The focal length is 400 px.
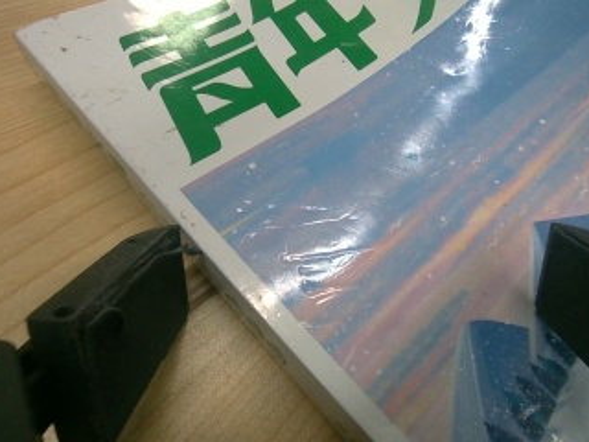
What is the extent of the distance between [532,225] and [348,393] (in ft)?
0.210

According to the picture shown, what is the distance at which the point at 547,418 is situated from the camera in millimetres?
76

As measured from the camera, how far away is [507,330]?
8.3cm

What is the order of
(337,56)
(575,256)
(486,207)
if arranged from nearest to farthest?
(575,256) → (486,207) → (337,56)

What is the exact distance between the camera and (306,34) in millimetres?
130

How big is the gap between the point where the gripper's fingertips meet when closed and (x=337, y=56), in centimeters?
5.7

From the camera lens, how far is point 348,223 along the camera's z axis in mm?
90

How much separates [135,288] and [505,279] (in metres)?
0.078

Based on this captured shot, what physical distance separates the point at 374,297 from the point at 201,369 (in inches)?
1.73

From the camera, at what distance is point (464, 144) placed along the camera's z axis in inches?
4.24

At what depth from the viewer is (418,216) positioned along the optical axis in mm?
94

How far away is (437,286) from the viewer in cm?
8.5

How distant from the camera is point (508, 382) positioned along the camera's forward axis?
79 millimetres

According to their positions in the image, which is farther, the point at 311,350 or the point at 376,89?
the point at 376,89

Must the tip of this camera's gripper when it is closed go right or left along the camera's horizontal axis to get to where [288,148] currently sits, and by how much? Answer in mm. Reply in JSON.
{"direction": "left", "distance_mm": 19}

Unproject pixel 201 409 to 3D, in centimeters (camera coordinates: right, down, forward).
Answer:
(-2.0, 4.2, 8.9)

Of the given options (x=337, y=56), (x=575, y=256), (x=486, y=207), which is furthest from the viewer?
(x=337, y=56)

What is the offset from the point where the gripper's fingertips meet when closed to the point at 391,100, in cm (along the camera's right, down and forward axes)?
(1.0, -4.1, 0.1)

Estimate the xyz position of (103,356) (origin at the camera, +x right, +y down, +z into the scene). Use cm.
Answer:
(-2.8, 2.0, 6.1)

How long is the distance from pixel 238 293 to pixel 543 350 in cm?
6.7

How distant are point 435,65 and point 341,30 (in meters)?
0.032

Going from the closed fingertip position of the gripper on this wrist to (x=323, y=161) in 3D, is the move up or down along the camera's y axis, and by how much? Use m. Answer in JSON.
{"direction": "up", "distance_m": 0.021}

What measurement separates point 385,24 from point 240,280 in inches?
3.88

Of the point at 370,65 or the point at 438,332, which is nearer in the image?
the point at 438,332

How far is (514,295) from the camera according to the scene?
0.087 metres

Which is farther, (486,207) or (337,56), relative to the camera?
(337,56)

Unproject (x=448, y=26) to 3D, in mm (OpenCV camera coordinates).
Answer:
(53, -67, 134)
